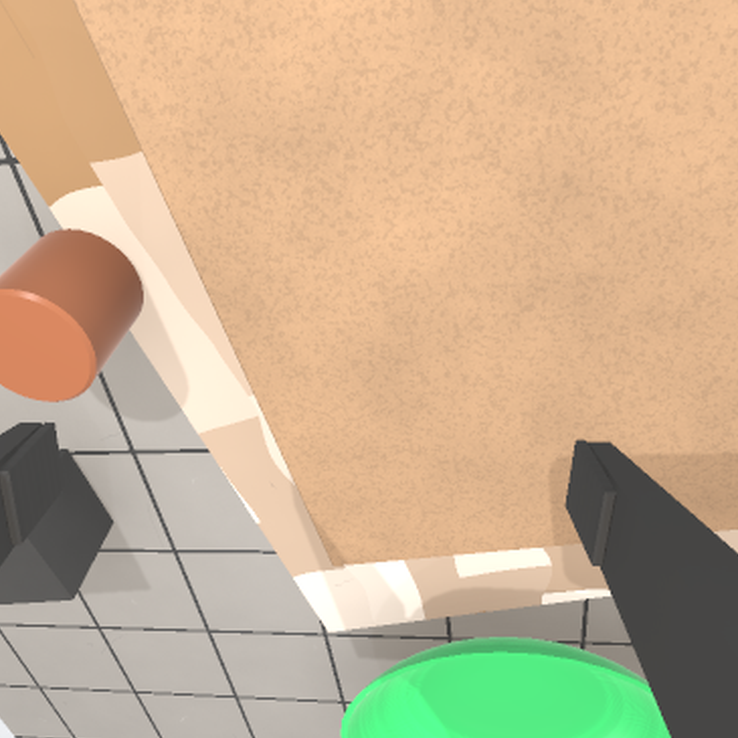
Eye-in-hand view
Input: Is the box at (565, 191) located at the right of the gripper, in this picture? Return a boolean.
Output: True
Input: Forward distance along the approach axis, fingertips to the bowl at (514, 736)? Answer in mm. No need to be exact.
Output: 146 mm or so.
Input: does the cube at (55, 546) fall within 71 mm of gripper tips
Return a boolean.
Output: False
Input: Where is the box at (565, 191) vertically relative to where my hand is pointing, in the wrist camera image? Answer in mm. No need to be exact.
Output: You need 46 mm up.
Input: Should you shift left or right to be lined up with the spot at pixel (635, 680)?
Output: Going by the photo, right.
